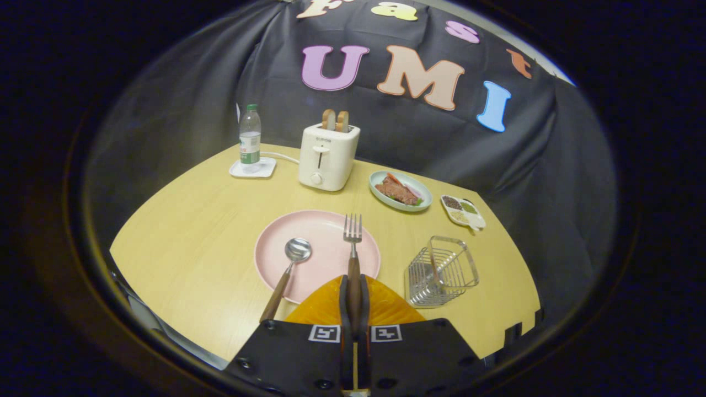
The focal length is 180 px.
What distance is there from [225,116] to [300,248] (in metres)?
0.855

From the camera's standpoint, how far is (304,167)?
0.426m

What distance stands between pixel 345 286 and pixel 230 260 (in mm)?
231

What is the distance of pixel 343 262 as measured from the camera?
0.953 feet

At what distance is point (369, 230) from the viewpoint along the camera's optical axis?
0.383 metres

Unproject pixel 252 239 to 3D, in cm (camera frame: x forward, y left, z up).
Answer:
(28.7, 18.9, -6.9)

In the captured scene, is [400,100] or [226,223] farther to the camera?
[400,100]

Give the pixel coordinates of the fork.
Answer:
(352, 247)

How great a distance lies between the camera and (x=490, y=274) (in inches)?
12.30

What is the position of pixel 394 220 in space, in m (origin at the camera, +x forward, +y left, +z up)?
(0.432, -0.093, -0.040)

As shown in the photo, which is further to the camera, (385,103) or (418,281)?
(385,103)

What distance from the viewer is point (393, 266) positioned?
0.311m

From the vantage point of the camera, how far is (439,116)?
0.637m

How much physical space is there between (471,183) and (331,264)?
859mm

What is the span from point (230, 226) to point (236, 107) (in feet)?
2.564

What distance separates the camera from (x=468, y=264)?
0.327 m

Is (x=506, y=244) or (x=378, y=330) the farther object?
(x=506, y=244)

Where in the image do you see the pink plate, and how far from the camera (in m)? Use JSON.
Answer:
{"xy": [320, 231], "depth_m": 0.337}

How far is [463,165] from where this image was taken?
752 mm
